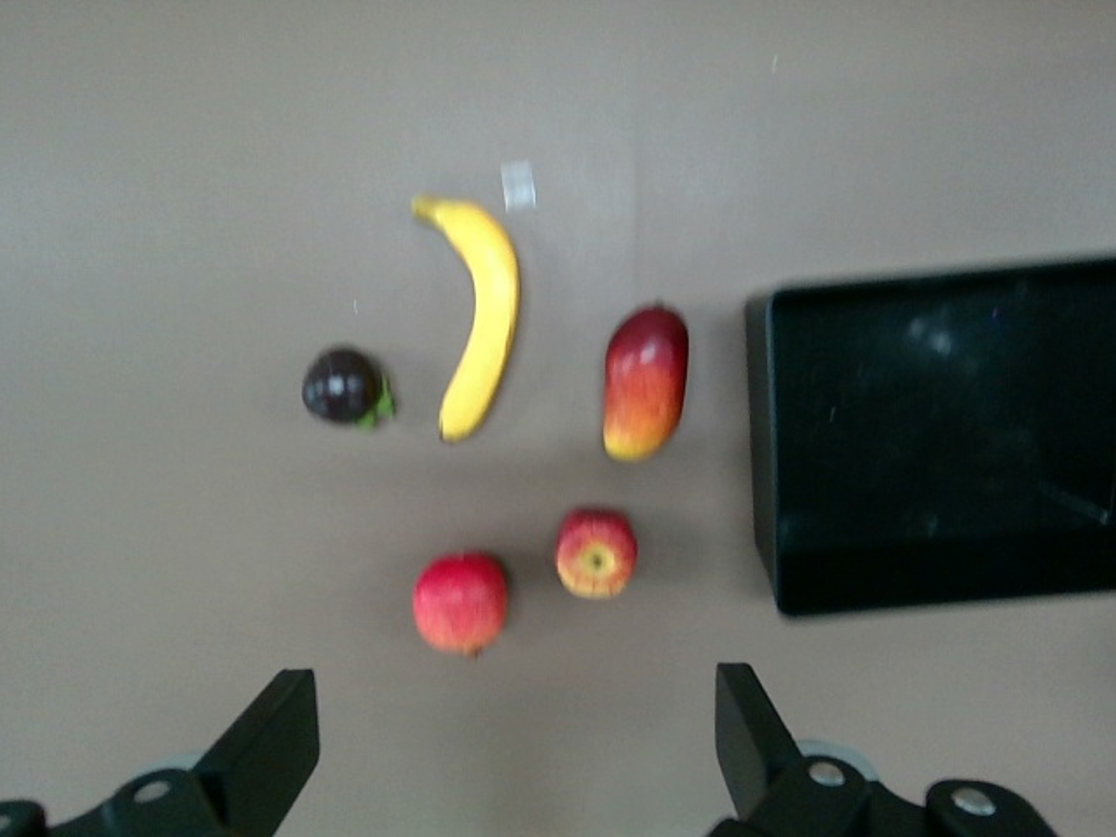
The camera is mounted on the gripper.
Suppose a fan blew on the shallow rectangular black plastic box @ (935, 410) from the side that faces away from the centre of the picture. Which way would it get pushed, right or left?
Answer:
left
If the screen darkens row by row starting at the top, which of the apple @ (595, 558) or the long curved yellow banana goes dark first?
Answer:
the long curved yellow banana
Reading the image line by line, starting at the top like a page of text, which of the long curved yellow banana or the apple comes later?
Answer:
the apple
